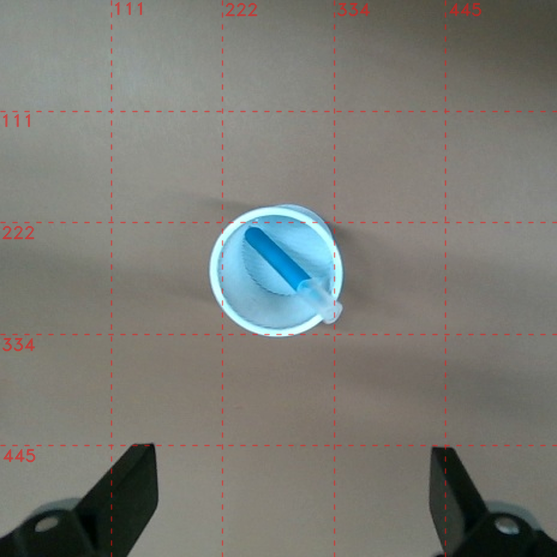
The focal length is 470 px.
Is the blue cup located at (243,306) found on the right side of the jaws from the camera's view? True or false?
false
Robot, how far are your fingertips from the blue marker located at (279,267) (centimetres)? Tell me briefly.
About 23.2 cm straight-line.
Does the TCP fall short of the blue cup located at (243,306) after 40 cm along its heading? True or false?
false
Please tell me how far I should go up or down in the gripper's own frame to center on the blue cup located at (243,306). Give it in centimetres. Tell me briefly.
A correction of 2.7 cm up.
